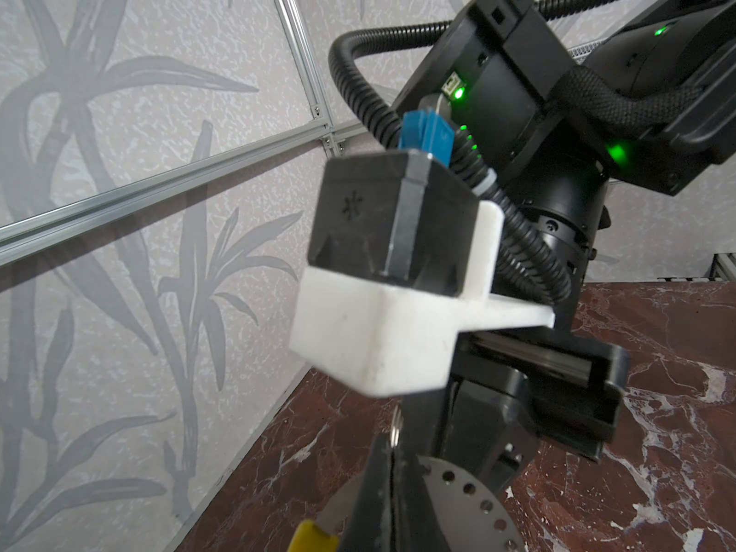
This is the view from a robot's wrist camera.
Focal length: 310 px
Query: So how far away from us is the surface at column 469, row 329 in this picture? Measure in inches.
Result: 3.0 inches or so.
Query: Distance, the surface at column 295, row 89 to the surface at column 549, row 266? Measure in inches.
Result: 28.6 inches or so.
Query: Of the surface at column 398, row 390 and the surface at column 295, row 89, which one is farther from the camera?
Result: I'd go with the surface at column 295, row 89.
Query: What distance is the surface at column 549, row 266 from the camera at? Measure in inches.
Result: About 3.8 inches from the camera.
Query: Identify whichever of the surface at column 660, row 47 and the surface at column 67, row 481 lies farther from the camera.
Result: My answer is the surface at column 67, row 481.
